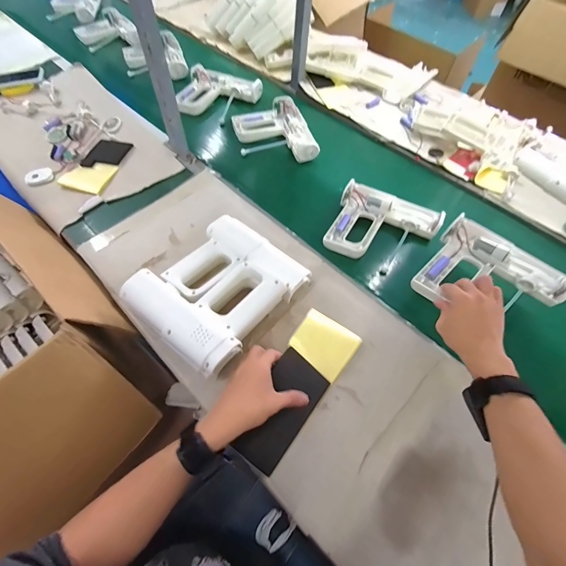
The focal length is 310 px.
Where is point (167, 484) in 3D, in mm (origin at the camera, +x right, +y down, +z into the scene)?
(-134, 235, 363)

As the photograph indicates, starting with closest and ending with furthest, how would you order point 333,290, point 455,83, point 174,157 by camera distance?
1. point 333,290
2. point 174,157
3. point 455,83

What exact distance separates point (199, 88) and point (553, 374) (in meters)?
1.479

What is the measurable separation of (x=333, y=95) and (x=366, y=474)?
0.969m

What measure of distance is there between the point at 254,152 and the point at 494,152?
591 millimetres

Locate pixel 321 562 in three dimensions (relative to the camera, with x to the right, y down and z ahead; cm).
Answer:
(6.3, 45.4, 50.7)

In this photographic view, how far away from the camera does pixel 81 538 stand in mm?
328

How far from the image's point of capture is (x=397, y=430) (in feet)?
1.517

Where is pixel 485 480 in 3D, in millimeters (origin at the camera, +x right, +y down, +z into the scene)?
(273, 267, 420)

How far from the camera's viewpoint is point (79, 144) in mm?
791

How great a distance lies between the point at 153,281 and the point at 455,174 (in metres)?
0.733

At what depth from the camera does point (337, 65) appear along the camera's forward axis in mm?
968

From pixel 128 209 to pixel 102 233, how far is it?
0.263 feet

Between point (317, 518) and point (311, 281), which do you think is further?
point (311, 281)

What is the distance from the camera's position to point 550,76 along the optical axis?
1.170 m

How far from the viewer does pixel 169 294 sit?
19.46 inches

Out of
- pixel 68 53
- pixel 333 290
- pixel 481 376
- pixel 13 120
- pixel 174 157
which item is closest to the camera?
pixel 481 376

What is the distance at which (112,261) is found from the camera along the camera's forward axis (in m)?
0.630

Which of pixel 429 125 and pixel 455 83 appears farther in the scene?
pixel 455 83

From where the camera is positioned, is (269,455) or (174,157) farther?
(174,157)

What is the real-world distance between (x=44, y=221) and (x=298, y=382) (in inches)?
25.77

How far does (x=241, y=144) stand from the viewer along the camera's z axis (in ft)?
2.735

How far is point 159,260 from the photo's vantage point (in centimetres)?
61.5
